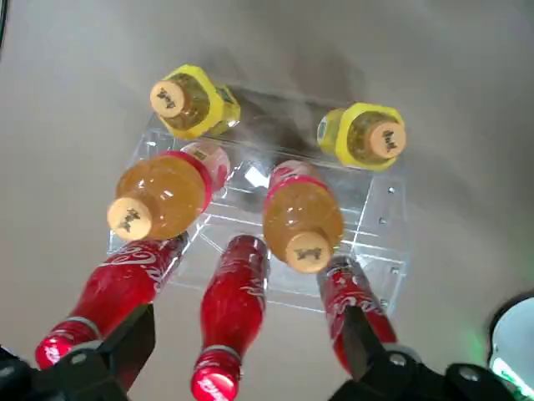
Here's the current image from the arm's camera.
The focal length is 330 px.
(1) After trading the spots of the red cola bottle at (232,308) and the yellow bottle at (364,135), which way would the red cola bottle at (232,308) have moved in the picture, right or left? Answer in JSON.
Solution: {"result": "right"}
(2) To slip past the yellow bottle at (364,135) without contact, should the gripper travel along the left or right part of the frame? Answer in JSON.
Solution: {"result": "left"}
